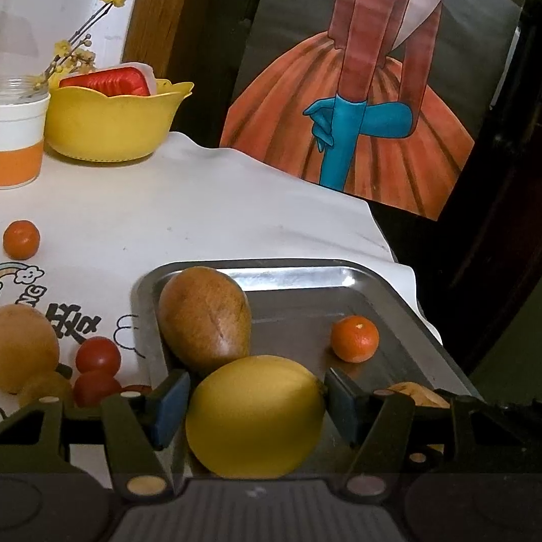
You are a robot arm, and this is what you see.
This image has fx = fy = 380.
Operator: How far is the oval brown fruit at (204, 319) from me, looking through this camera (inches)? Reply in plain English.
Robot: The oval brown fruit at (204, 319) sits 7.4 in from the camera.
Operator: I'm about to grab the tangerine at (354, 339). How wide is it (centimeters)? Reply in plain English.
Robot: The physical width of the tangerine at (354, 339) comes out to 3.3 cm.
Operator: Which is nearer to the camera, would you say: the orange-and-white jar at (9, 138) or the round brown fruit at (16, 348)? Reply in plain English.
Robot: Comparing how far the orange-and-white jar at (9, 138) and the round brown fruit at (16, 348) are from the camera, the nearer is the round brown fruit.
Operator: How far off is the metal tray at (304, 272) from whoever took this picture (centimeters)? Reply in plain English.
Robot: The range from the camera to the metal tray at (304, 272) is 30.5 cm.
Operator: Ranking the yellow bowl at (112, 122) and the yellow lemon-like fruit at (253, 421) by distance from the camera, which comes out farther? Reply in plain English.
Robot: Of the pair the yellow bowl at (112, 122) and the yellow lemon-like fruit at (253, 421), the one farther out is the yellow bowl.
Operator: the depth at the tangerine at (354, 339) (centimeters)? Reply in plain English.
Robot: From where the picture was taken, the tangerine at (354, 339) is about 23.5 cm away.
